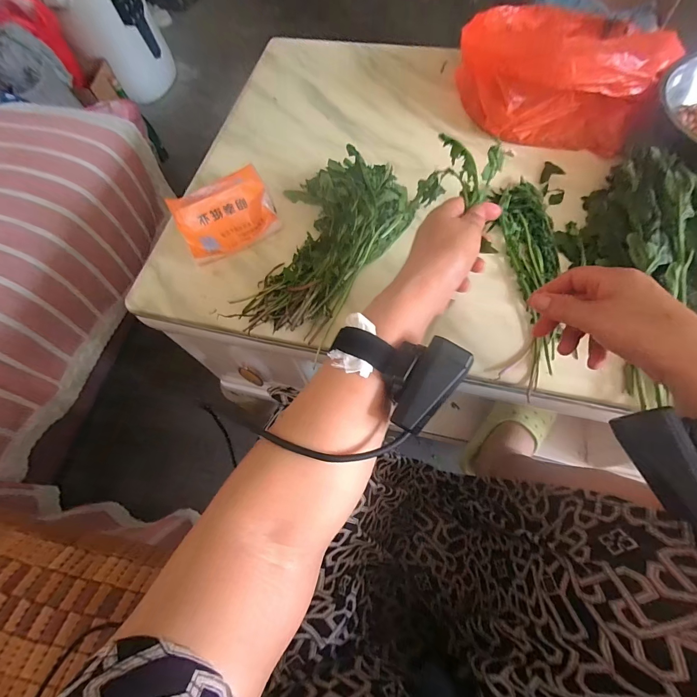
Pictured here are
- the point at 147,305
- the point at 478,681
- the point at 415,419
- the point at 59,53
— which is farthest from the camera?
the point at 59,53

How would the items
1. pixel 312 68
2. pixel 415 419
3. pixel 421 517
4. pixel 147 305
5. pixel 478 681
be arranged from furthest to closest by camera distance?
pixel 312 68, pixel 421 517, pixel 147 305, pixel 478 681, pixel 415 419

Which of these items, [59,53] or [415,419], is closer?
[415,419]

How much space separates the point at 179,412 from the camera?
1172mm

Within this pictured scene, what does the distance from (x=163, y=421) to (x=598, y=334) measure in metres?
1.175

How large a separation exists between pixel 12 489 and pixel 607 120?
1.163 metres

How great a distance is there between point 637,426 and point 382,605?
1.292 ft

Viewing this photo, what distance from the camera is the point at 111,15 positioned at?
131.2 centimetres

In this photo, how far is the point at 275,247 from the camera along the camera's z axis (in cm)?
48.5

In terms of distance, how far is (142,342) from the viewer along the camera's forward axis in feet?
3.347

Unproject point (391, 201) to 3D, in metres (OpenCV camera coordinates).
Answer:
(0.059, -0.201, 0.474)

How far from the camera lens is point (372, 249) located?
1.501 feet

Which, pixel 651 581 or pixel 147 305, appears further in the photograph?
pixel 147 305

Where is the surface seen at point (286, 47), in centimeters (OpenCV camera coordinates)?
(-12.0, -58.0, 66.5)

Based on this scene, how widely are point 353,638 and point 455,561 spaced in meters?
0.164

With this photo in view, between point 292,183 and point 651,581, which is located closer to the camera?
point 651,581

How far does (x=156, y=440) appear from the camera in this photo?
1075mm

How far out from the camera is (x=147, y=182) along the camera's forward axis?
2.977 feet

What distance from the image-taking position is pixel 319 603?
0.318 metres

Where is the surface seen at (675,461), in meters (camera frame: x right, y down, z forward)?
(0.204, 0.070, 0.216)

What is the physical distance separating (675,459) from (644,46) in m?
0.558

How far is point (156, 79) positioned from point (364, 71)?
1472 millimetres

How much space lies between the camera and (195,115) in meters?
1.490
